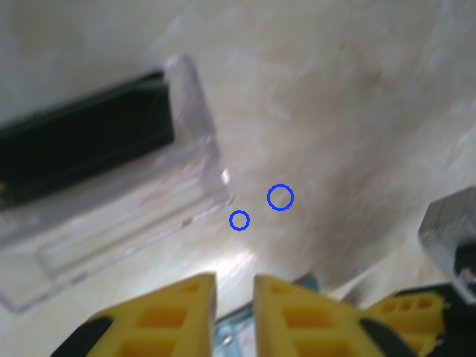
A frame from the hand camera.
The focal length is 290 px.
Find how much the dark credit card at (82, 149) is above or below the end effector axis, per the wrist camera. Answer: 3 centimeters up
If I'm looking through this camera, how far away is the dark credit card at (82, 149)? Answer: Roughly 12 centimeters
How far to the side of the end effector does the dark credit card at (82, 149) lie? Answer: 6 centimeters to the left
